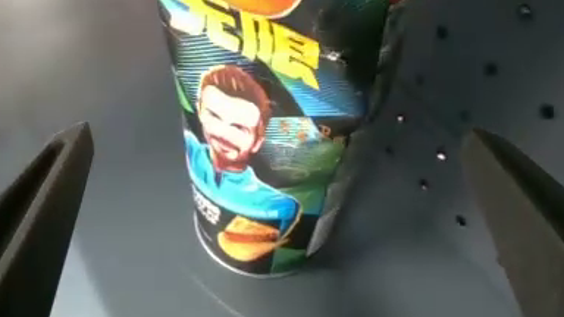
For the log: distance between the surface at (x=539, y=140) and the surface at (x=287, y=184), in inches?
~4.1 inches

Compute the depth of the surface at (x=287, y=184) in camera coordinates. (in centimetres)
~16.9 centimetres

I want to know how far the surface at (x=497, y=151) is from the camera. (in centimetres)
~11.3 centimetres

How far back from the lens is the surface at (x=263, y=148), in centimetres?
~15.8 centimetres

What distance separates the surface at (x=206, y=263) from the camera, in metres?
~0.237 metres

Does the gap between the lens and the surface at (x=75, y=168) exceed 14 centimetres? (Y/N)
N

